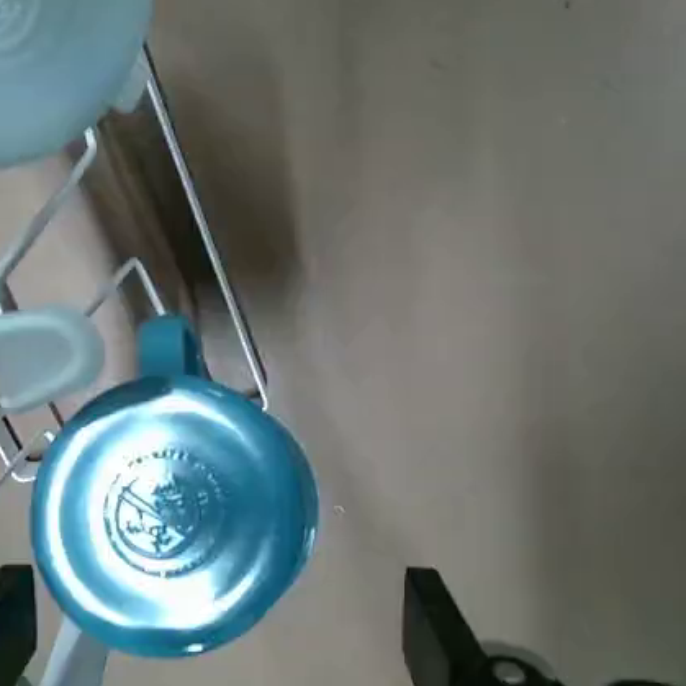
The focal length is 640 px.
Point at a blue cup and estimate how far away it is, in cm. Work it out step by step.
Position in the image: (176, 501)
Edges: (72, 617), (258, 408)
Apparent span = √((258 − 72)² + (617 − 408)²) = 280 px
Real span ≈ 6.5 cm
Distance from the camera = focal length × real span ÷ apparent span = 640 × 6.5 ÷ 280 = 14.9 cm
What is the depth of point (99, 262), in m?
0.277
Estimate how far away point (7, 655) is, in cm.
12.6
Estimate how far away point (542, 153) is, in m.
0.261
